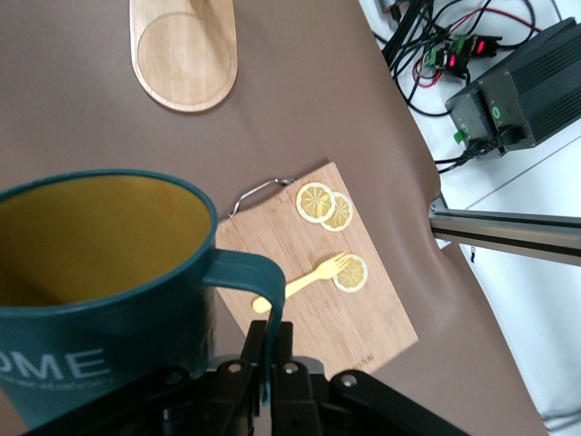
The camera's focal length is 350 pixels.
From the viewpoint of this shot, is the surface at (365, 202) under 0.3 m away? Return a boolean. false
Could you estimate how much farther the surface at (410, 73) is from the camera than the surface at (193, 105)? 0.093 m
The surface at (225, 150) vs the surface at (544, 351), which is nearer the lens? the surface at (225, 150)
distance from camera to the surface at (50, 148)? 0.444 m
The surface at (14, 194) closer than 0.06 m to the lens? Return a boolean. false
